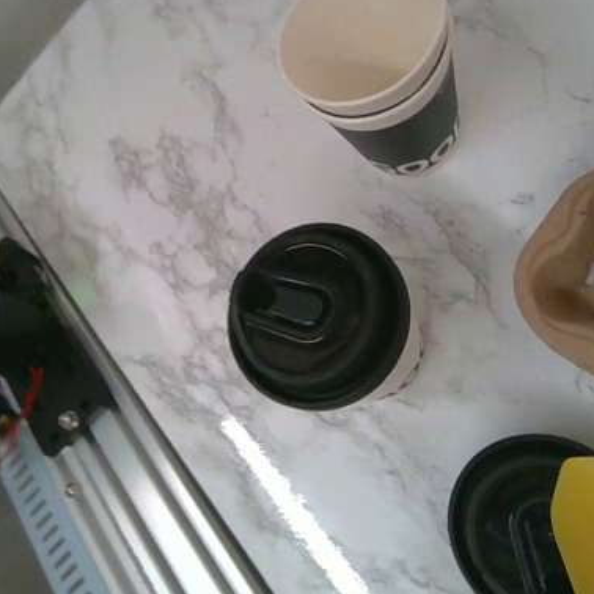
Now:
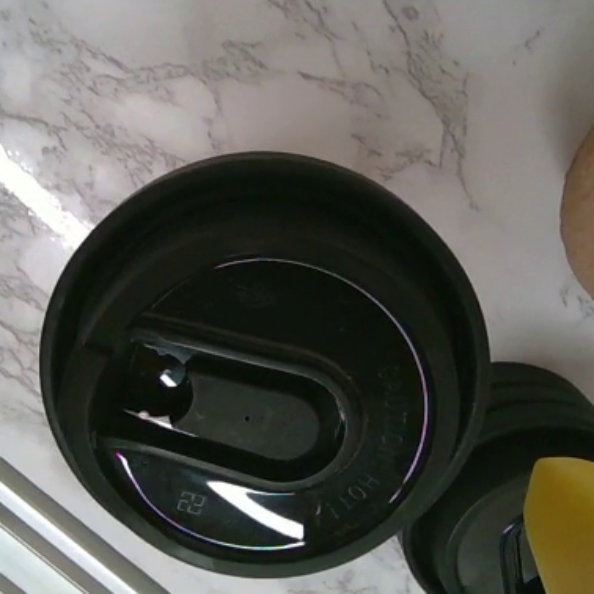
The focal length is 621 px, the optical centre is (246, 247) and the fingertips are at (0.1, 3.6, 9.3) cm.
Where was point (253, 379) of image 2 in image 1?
[299, 288]
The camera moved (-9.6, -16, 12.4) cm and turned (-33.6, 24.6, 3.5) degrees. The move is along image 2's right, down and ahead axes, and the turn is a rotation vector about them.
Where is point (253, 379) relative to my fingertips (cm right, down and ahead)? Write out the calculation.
Same point in image 1: (299, 288)
Lens distortion: small
With the camera's turn undone = (299, 288) rotated by (33.6, -24.6, -3.5) degrees = (-10, -121)
Parallax in y = -121 - 379 = -500 px
Pixels from centre = -121 - 247 = -368 px
Depth = (focal length * move down - pixels from centre * move ahead) / parallax = (621 * (-16) - (-368) * 12.4) / (-500) = (-9936 - (-4563.2)) / (-500) = -5372.8 / (-500) = 10.7 cm
Right of the camera = (x - centre x) * depth / focal length = (253 - 246) * 10.7 / 621 = 0.1 cm
Down from the camera = (y - centre y) * depth / focal length = (379 - 247) * 10.7 / 621 = 2.3 cm
From the fingertips = (right, down, depth) - fingertips = (0.1, 2.3, 10.7) - (0.1, 3.6, 9.3) = (0.0, -1.3, 1.4) cm
Between the fingers? no
